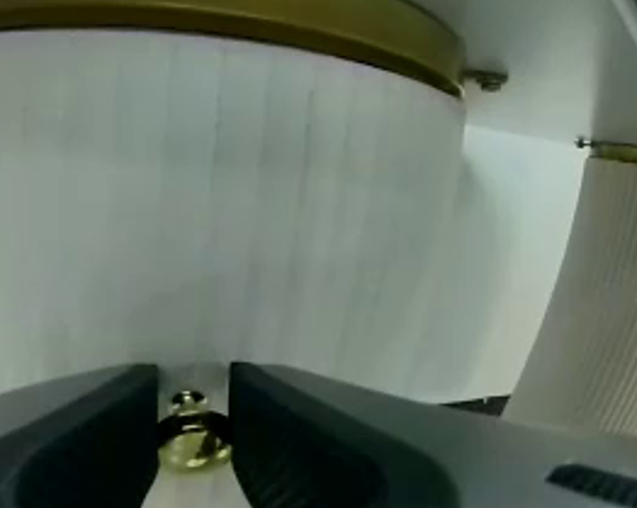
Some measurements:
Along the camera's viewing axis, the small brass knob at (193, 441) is 10.4 cm out.
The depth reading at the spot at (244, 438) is 10.6 cm.
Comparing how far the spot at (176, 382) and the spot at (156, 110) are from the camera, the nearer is the spot at (156, 110).
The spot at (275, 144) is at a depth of 10.0 cm.
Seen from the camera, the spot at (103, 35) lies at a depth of 7.4 cm.
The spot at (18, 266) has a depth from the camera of 8.2 cm.
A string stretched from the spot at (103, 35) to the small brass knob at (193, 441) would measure 12.2 cm.
